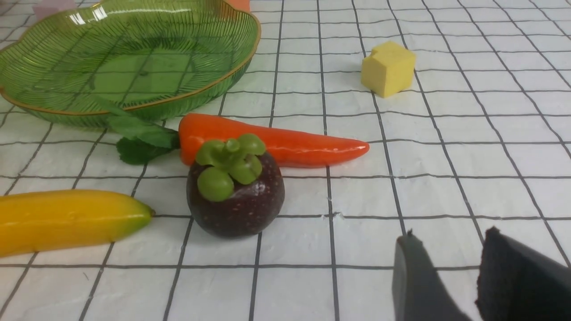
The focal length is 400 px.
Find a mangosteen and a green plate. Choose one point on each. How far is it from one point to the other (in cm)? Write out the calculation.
Mangosteen: pixel (234, 182), depth ≈ 24.7 cm
Green plate: pixel (153, 55), depth ≈ 47.3 cm
Gap in the image plane ≈ 18.9 cm
Depth gap = 47.3 − 24.7 = 22.6 cm
Distance = √(gap in the image plane² + depth gap²) = √(18.9² + 22.6²) = 29.5 cm
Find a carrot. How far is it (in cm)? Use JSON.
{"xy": [300, 148], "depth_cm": 31.8}
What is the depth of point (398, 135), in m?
0.361
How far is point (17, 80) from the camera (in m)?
0.398
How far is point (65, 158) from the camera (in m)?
0.345
